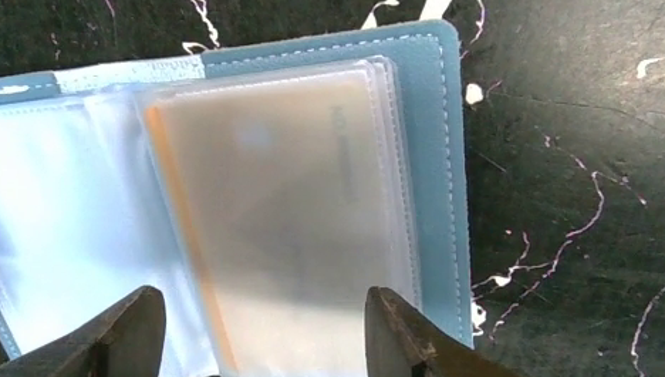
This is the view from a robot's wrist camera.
Operator: How far does the camera sit from pixel (16, 157)?
Robot: 17 cm
Operator: How far from the camera would you say the card holder @ (174, 222) is?
Robot: 17 cm
Operator: Determine whether pixel (34, 133) is positioned farther from the camera than pixel (655, 67).
Robot: yes
